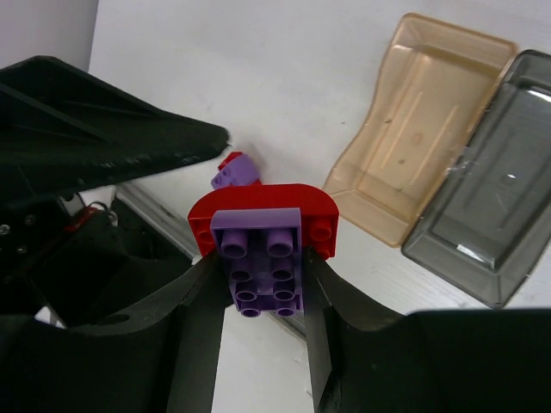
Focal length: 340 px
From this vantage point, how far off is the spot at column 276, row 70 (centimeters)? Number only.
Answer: 37.3
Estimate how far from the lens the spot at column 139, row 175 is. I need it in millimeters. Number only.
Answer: 111
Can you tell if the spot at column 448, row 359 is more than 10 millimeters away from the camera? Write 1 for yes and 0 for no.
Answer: 1
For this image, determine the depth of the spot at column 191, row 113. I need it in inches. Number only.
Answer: 17.8
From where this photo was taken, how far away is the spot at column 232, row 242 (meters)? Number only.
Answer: 0.123
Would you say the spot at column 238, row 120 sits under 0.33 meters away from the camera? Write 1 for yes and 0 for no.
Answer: 0
